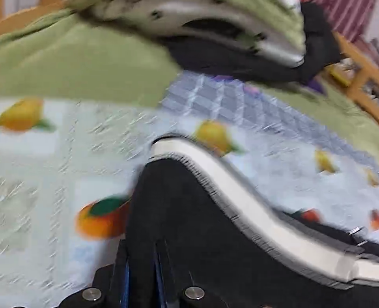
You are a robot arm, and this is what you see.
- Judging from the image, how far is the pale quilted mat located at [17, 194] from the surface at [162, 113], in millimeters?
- 214 mm
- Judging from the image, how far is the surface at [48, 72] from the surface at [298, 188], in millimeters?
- 419 mm
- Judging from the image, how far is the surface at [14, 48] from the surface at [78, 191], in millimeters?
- 357 mm
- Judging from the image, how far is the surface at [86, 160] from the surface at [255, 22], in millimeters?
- 490 mm
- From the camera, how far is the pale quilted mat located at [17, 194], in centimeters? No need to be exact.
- 17 cm
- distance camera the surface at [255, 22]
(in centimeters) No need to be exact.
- 50 cm
